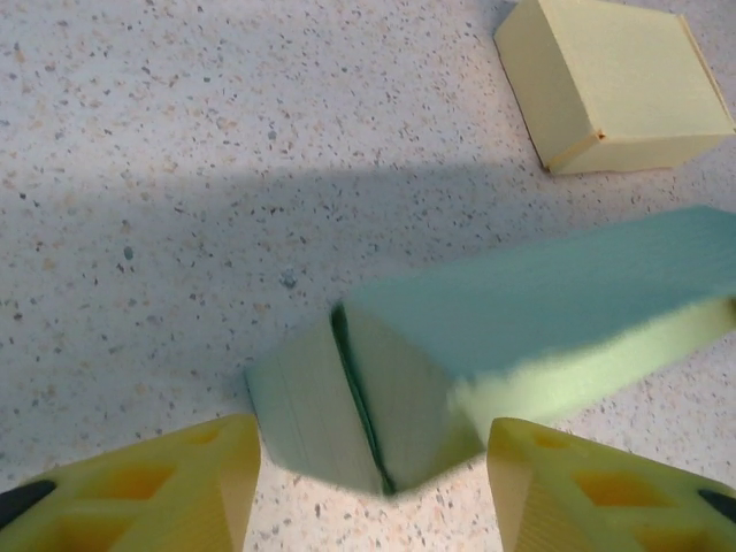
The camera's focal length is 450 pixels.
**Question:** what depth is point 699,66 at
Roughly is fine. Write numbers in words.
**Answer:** Three hundred seventeen millimetres.

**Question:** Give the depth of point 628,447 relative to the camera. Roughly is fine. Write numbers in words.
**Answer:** Two hundred forty-six millimetres.

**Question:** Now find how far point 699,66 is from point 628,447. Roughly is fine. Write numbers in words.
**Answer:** Two hundred seventy-two millimetres.

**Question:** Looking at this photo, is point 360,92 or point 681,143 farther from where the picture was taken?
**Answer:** Point 681,143.

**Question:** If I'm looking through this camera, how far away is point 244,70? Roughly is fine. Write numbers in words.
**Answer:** Two hundred eighteen millimetres.

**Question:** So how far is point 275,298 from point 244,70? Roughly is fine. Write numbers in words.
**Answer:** One hundred fifteen millimetres.

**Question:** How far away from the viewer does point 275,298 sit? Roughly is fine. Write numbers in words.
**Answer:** One hundred ninety-two millimetres.

